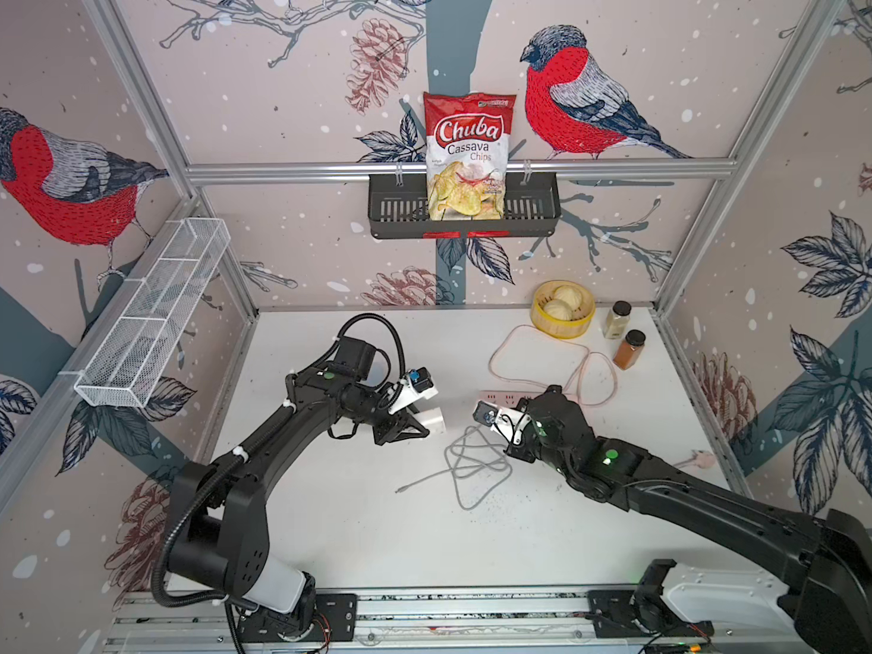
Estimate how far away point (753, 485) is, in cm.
93.5
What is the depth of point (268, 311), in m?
1.256
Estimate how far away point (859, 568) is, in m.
0.448
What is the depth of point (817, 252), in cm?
76.8
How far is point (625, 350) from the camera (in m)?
1.045
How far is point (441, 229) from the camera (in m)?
0.902
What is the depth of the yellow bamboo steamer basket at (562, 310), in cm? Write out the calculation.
Edge pixels: (530, 310), (594, 310)
Physical size ≈ 17.9 cm
Size in the image = 594 - 530 = 64 px
Focal length ≈ 430 px
Distance = focal length × physical size / size in the image = 430 × 17.9 / 64 = 120.3 cm
